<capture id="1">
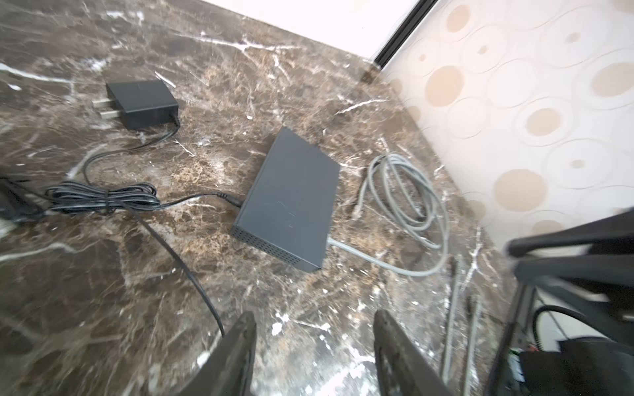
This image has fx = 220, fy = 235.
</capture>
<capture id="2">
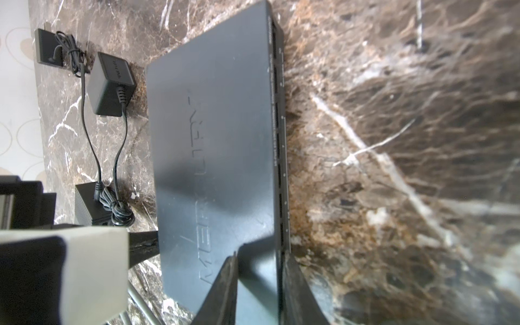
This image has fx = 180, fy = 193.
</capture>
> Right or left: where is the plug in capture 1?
left
